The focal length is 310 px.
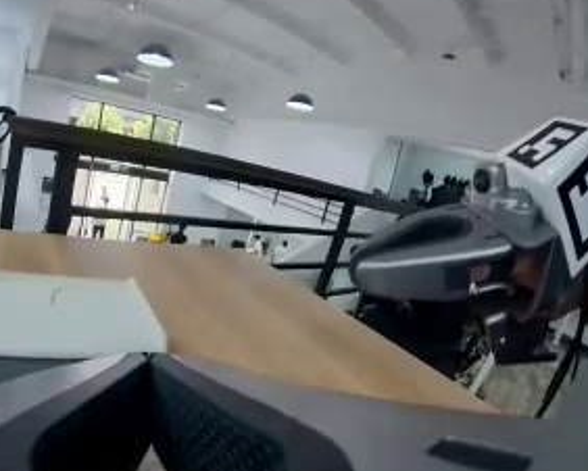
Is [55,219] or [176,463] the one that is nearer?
[176,463]

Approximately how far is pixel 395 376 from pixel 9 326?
0.59 meters

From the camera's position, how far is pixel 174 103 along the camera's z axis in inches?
252.76

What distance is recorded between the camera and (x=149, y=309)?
13.24 inches

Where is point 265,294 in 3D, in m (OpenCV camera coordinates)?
(-0.059, 0.135, 0.737)

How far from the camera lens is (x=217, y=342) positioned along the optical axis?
0.48 metres

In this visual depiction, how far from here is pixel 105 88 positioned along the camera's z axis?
212.97 inches

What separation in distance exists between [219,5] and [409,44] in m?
3.52

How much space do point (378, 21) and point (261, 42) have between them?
7.174 ft

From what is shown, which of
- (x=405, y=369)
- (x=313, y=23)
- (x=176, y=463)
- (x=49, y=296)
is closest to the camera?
(x=176, y=463)

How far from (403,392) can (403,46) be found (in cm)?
650.0

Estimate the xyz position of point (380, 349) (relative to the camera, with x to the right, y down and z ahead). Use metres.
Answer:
(0.179, 0.222, 0.665)

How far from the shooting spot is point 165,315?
0.49 metres

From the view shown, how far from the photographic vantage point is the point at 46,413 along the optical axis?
0.170 feet

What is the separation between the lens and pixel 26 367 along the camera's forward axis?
201 mm

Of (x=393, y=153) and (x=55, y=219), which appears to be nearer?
(x=55, y=219)

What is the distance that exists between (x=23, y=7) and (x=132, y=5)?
6.115 feet

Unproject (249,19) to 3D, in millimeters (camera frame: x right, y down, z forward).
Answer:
(-493, -3748, 4907)

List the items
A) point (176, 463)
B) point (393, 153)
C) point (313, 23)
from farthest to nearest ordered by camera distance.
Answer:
point (393, 153), point (313, 23), point (176, 463)

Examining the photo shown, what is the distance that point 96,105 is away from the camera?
5.36 meters

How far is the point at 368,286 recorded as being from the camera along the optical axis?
0.782 feet

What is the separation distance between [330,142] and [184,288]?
22.343 feet

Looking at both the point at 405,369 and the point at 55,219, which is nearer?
the point at 405,369
